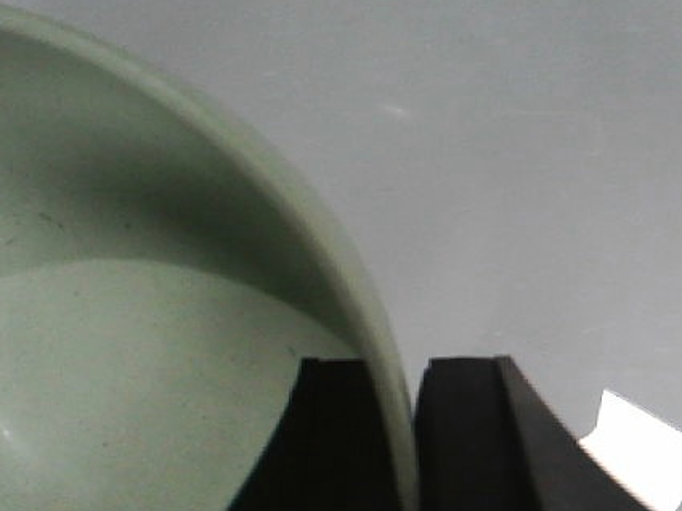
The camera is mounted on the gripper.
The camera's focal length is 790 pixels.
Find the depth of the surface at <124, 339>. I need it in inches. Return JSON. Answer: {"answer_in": 6.3}
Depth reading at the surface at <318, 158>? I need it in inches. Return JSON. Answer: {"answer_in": 9.0}
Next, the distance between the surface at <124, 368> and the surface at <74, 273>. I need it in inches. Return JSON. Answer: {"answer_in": 0.8}
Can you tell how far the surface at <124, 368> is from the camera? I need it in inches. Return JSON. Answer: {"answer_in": 6.3}
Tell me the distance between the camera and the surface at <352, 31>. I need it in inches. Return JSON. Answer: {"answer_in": 8.7}
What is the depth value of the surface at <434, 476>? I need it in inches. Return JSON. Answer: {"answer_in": 3.5}
